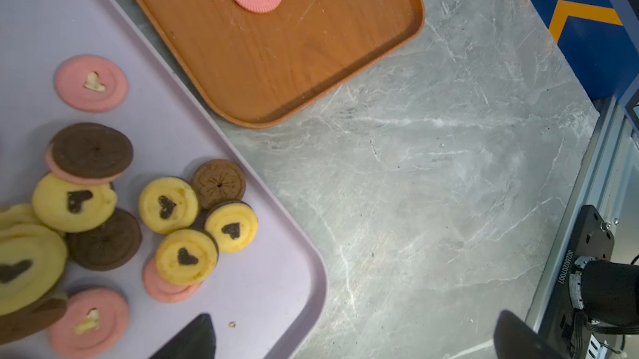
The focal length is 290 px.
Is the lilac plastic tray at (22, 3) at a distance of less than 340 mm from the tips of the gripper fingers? Yes.
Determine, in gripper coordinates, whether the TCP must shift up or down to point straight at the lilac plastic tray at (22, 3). Up.
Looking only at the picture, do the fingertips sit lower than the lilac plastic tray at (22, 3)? Yes.
